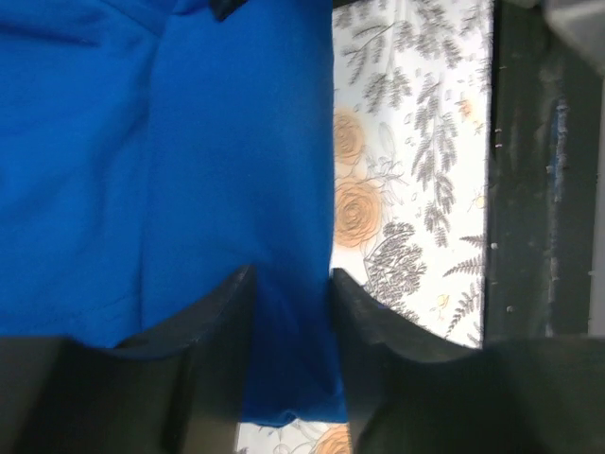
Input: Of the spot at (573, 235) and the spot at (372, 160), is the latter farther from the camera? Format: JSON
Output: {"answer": false}
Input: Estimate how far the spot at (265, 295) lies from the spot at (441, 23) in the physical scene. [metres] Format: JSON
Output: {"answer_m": 0.207}
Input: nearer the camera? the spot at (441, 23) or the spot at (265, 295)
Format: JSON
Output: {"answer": "spot at (265, 295)"}
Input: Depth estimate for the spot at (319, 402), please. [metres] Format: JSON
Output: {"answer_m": 0.139}
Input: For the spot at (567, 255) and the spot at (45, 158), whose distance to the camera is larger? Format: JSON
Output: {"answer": "spot at (567, 255)"}
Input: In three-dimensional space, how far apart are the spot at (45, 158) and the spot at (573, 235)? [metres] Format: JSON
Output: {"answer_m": 0.359}
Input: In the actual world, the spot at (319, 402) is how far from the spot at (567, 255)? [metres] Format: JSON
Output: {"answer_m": 0.267}
